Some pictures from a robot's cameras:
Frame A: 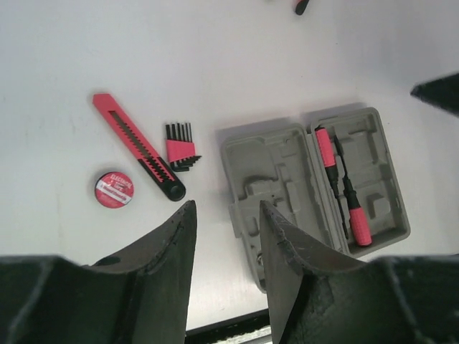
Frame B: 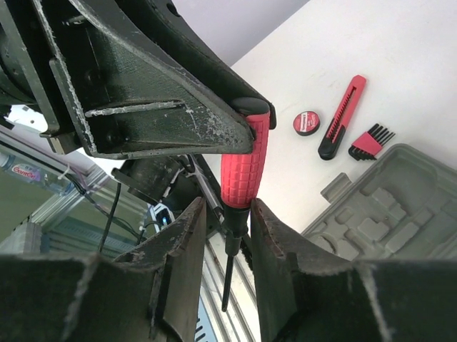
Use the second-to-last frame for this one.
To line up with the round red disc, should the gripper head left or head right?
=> Left.
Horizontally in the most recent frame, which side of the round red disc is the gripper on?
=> Left.
